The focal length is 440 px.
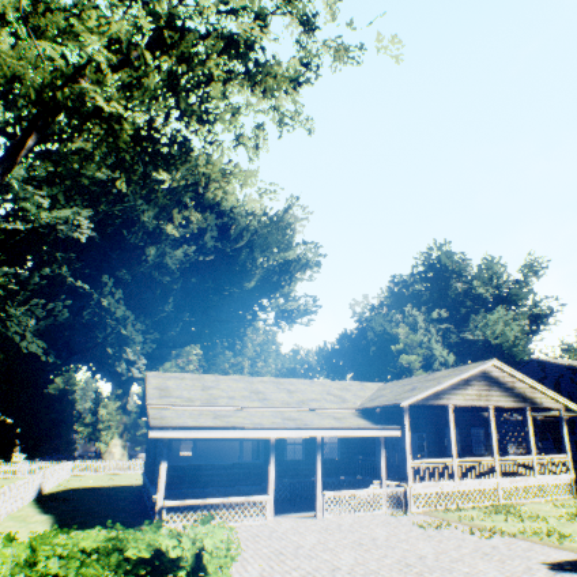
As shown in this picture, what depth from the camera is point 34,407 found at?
54.1 m

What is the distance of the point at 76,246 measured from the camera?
45495mm

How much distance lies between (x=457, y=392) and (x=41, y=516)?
19022mm

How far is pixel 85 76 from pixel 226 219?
115 ft

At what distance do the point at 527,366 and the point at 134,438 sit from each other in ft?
202

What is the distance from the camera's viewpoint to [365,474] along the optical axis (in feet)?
73.5

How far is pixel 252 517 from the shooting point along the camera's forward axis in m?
16.1

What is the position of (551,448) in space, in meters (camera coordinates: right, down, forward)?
(19.72, 11.98, 30.15)

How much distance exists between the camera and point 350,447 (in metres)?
22.8

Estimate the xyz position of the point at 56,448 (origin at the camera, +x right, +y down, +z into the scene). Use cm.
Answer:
(-3323, 2343, 6605)

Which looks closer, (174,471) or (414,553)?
(414,553)

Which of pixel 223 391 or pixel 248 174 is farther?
pixel 223 391

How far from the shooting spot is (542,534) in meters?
12.9

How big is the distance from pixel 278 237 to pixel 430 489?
38.1 meters

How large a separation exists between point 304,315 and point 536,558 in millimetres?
42185

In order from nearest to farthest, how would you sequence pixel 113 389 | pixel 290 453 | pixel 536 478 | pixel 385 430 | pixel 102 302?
pixel 385 430
pixel 536 478
pixel 290 453
pixel 102 302
pixel 113 389

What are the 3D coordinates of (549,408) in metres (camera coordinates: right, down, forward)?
(14.71, 6.80, 22.83)

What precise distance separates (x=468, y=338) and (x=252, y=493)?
3937 cm

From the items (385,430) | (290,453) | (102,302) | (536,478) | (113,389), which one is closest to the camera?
(385,430)

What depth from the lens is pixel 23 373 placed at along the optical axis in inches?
2188

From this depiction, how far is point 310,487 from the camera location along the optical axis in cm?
2156

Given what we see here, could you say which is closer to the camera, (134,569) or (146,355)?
(134,569)

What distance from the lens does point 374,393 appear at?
2551 cm
